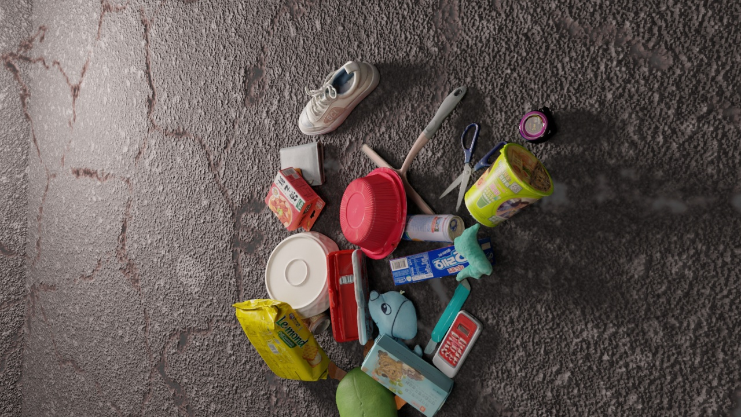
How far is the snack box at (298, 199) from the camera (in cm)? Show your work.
Edges: (275, 176), (314, 223)
Actual size ~ 14.4 cm
Size in pixels = sqrt((314 - 275)**2 + (223 - 176)**2) = 61 px
Focal length ~ 530 px
Depth = focal length * actual size / size in pixels = 530 * 14.4 / 61 = 125.1 cm
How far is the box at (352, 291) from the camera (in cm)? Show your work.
Edges: (344, 250), (353, 340)
Actual size ~ 19.6 cm
Size in pixels = sqrt((353 - 344)**2 + (340 - 250)**2) = 90 px
Depth = focal length * actual size / size in pixels = 530 * 19.6 / 90 = 115.4 cm
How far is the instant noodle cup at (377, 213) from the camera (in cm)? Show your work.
Edges: (377, 167), (377, 259)
Actual size ~ 18.8 cm
Size in pixels = 259 - 167 = 92 px
Depth = focal length * actual size / size in pixels = 530 * 18.8 / 92 = 108.3 cm
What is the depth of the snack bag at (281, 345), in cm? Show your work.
Edges: (253, 299), (312, 381)
Actual size ~ 23.6 cm
Size in pixels = sqrt((312 - 253)**2 + (381 - 299)**2) = 101 px
Depth = focal length * actual size / size in pixels = 530 * 23.6 / 101 = 123.8 cm
